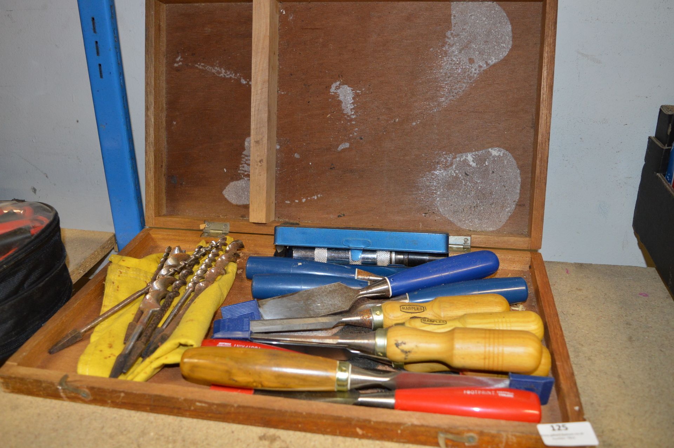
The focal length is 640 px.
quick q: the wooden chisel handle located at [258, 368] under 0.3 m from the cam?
Nope.
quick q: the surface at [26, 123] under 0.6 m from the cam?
Nope.
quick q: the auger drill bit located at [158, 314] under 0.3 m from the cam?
Nope.
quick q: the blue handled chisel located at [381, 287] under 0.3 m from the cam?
Nope.
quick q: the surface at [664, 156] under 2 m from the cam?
Yep.
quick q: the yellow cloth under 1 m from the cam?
Yep.
